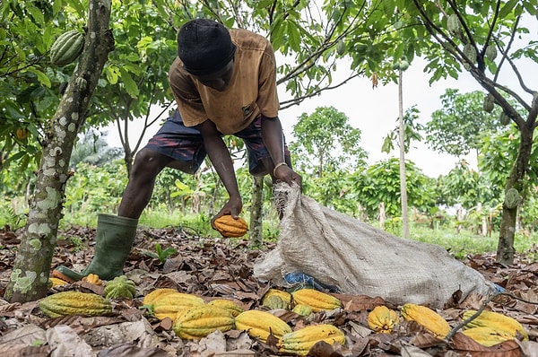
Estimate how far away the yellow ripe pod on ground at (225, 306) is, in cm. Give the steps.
Edges: (207, 303), (243, 311)
Real span ≈ 11.1 cm
Span in pixels = √((243 − 207)² + (311 − 303)²) = 37 px
Focal length ≈ 460 px
Depth = focal length × real span / span in pixels = 460 × 11.1 / 37 = 138.0 cm
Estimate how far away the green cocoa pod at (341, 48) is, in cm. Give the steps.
Edges: (341, 39), (340, 55)
Real span ≈ 10.4 cm
Span in pixels = √((341 − 340)² + (55 − 39)²) = 16 px
Depth = focal length × real span / span in pixels = 460 × 10.4 / 16 = 299.0 cm
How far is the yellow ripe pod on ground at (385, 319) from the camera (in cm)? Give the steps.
Edges: (367, 319), (399, 319)
Real span ≈ 9.9 cm
Span in pixels = 399 − 367 = 32 px
Depth = focal length × real span / span in pixels = 460 × 9.9 / 32 = 142.3 cm
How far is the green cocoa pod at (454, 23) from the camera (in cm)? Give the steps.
Edges: (453, 13), (453, 33)
Real span ≈ 11.1 cm
Span in pixels = 33 − 13 = 20 px
Depth = focal length × real span / span in pixels = 460 × 11.1 / 20 = 255.3 cm
